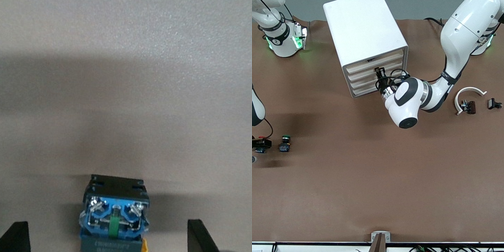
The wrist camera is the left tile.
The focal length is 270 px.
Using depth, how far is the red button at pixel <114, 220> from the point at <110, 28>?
Approximately 101 millimetres.
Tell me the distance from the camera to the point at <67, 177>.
Roughly 160 millimetres.
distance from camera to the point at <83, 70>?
That's 146 millimetres.
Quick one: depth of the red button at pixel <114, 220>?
I'd say 141 millimetres.
